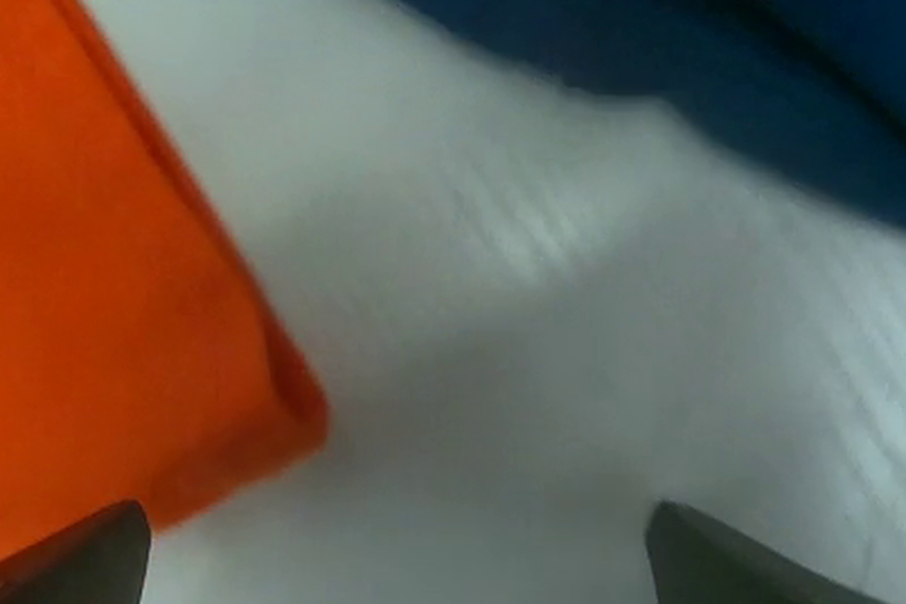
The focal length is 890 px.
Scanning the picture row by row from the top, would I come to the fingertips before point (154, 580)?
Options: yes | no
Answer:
yes
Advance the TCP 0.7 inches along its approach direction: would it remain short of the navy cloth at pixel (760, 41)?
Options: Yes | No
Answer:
Yes
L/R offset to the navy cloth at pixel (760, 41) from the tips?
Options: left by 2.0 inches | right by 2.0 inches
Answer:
right by 2.0 inches
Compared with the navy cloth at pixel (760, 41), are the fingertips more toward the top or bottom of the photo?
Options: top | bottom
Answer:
bottom
